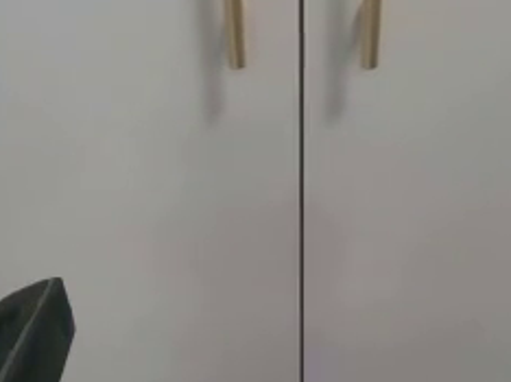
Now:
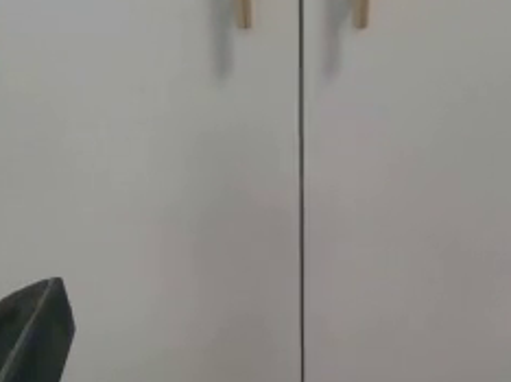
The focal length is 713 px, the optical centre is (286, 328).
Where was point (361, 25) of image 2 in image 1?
[370, 64]
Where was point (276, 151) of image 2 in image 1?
[273, 197]
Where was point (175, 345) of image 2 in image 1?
out of view
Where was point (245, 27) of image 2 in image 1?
[239, 66]
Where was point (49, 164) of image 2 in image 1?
[20, 210]
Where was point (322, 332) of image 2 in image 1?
out of view
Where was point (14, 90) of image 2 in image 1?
out of view
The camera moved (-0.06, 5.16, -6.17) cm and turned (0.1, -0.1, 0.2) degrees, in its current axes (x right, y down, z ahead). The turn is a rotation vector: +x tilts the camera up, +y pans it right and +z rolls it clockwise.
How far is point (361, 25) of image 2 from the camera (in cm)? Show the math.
In image 1: (370, 64)
Lens distortion: small
With the camera's turn undone = (370, 64) rotated by (-0.1, 0.1, -0.2) degrees = (370, 65)
Disparity in y = 65 − 25 = 40 px
Pixels from centre = 65 − 328 = -263 px
Depth = (focal length × move down − pixels from centre × move ahead) ÷ disparity = (713 × 5.16 − (-263) × (-6.17)) ÷ 40 = (3679.08 − 1622.71) ÷ 40 = 2056.37 ÷ 40 = 51.4 cm
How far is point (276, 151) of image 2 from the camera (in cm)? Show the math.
In image 1: (273, 197)
Lens distortion: small
With the camera's turn undone = (273, 197) rotated by (-0.1, 0.1, -0.2) degrees = (274, 198)
Disparity in y = 198 − 151 = 47 px
Pixels from centre = 198 − 328 = -130 px
Depth = (focal length × move down − pixels from centre × move ahead) ÷ disparity = (713 × 5.16 − (-130) × (-6.17)) ÷ 47 = (3679.08 − 802.1) ÷ 47 = 2876.98 ÷ 47 = 61.2 cm
